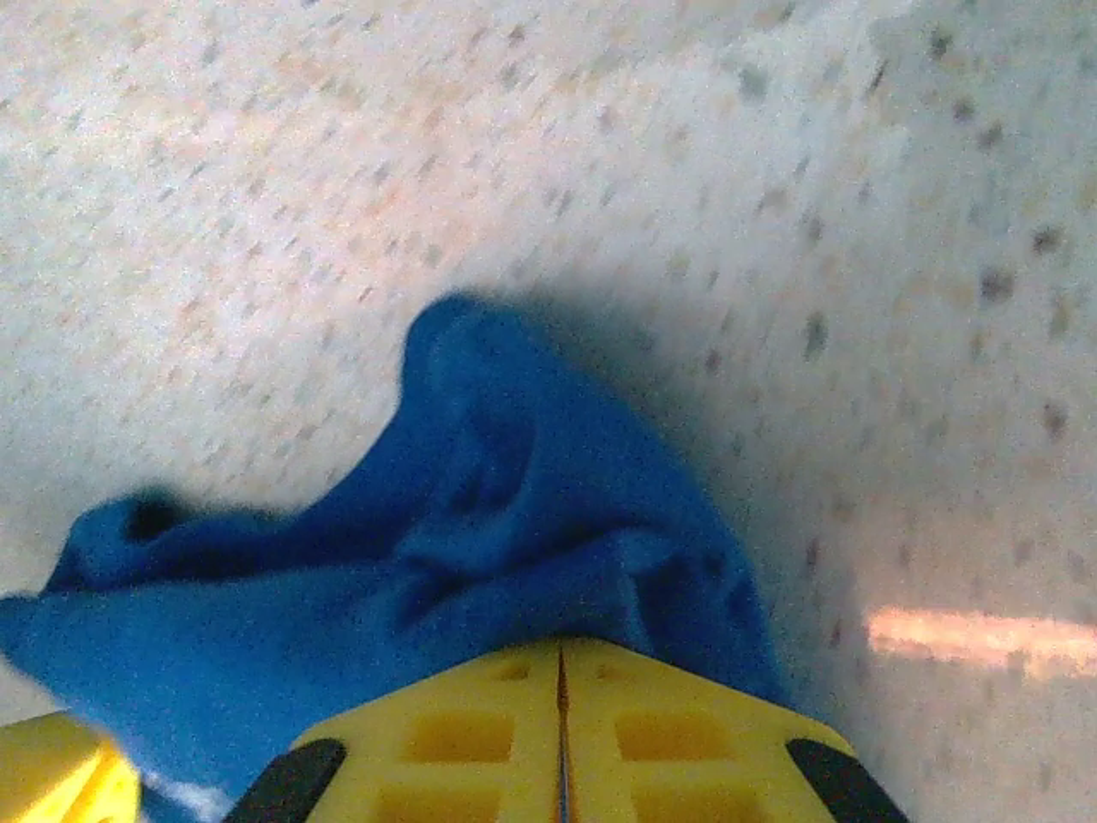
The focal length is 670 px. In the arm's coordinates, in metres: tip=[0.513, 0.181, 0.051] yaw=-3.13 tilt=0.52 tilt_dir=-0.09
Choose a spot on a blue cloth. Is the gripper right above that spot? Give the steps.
Blue cloth: pixel (276, 612)
Going straight down, the gripper lands at: (644, 556)
Offset right in the image ≈ -0.063 m
Offset up in the image ≈ -0.015 m
Image right, in the arm's axes = (cos(yaw), sin(yaw)) = (cos(-3.13), sin(-3.13)) = (-1.000, -0.012)
Image up, in the arm's axes = (-sin(yaw), cos(yaw)) = (0.012, -1.000)
Move = offset right * image right + offset up * image up = -0.063 * (-1.000, -0.012) + (-0.015) * (0.012, -1.000) = (0.063, 0.016) m
New position = tip + move = (0.513, 0.181) + (0.063, 0.016) = (0.576, 0.197) m
Distance to move = sqrt(0.063^2 + 0.016^2) = 0.065 m
Lined up (within 0.02 m)? 0.065 >= 0.02, so no
